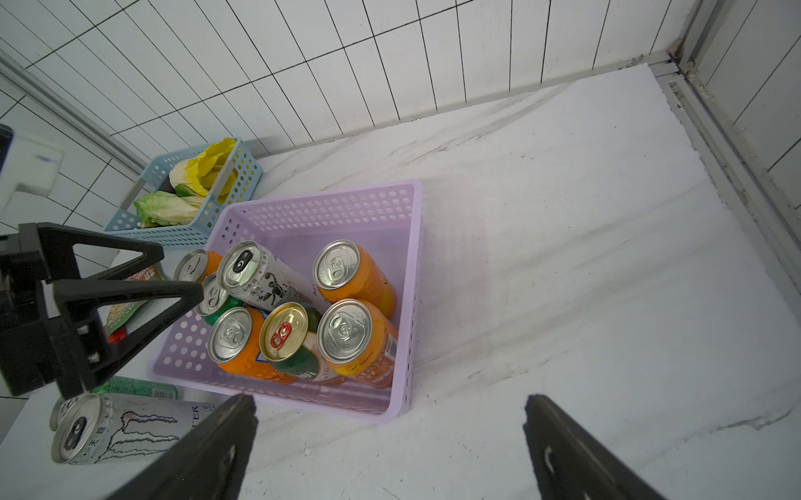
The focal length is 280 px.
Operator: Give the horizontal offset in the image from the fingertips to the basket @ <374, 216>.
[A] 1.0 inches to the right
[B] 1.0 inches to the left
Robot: B
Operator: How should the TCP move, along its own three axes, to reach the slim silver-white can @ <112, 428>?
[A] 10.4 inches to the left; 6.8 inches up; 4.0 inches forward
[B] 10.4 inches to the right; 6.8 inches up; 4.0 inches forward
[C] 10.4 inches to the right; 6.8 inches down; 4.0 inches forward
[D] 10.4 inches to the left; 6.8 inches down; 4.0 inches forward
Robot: D
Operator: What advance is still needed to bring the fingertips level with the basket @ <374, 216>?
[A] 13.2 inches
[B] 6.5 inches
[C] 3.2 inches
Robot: A
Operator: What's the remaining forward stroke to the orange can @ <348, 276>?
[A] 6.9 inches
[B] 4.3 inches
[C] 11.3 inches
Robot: A
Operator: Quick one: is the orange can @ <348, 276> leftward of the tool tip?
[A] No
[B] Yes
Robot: B
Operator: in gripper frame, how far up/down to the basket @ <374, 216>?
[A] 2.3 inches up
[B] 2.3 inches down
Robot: B
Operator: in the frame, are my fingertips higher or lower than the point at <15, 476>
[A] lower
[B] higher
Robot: B
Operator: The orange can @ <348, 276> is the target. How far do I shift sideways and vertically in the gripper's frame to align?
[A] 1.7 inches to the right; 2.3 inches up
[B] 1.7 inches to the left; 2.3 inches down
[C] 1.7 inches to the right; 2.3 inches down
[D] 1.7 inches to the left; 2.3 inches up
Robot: B
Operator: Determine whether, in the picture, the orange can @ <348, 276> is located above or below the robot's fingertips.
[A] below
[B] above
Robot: B
